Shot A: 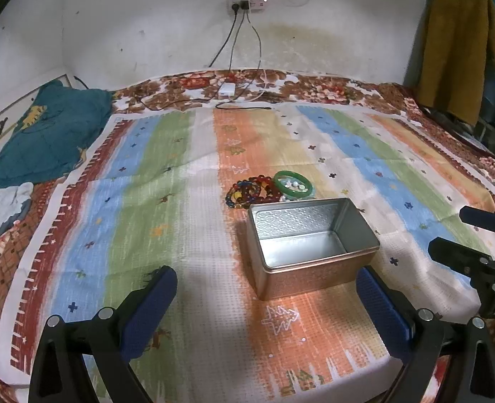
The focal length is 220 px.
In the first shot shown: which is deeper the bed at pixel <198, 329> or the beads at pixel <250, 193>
When the bed at pixel <198, 329> and the beads at pixel <250, 193> are compared by camera distance, the farther is the beads.
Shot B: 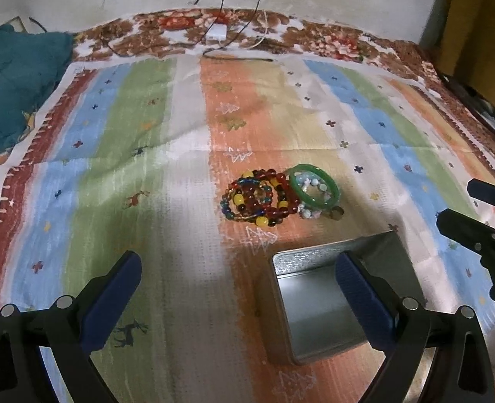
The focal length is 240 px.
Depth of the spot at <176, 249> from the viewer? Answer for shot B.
Relative to the camera, the spot at <176, 249> sits at a depth of 243 mm.
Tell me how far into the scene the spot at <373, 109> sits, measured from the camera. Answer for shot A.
The z-distance from the camera to the spot at <373, 109> is 900 mm.
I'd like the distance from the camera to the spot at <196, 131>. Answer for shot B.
The distance between the lens and the spot at <196, 131> is 351 mm.
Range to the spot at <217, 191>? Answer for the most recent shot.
The distance from the camera to the spot at <217, 191> is 300 mm.
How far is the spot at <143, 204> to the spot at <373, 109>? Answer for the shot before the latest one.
Straight-line distance, the spot at <143, 204> to the spot at <373, 109>: 1075 mm.
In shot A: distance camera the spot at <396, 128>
The spot at <396, 128> is at a depth of 742 mm.
